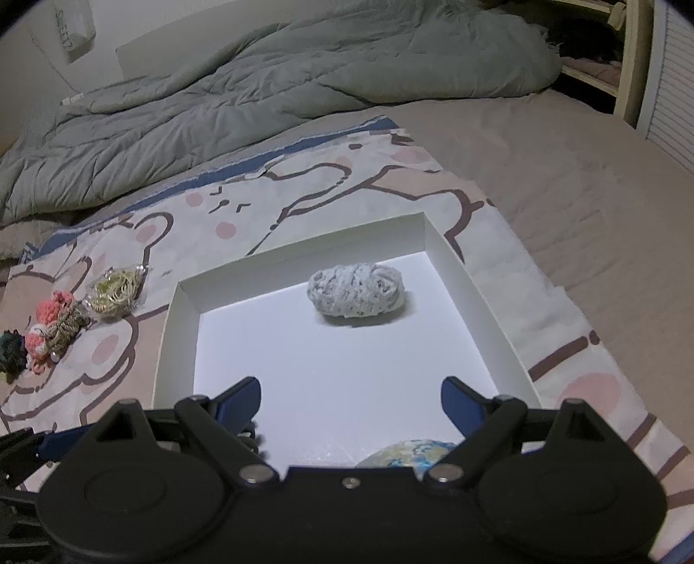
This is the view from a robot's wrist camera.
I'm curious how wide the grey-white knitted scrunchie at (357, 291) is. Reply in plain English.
I'd say 4.6cm.

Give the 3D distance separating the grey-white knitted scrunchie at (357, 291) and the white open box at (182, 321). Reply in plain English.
18.0cm

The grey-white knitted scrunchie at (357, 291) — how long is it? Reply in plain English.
Probably 8.4cm.

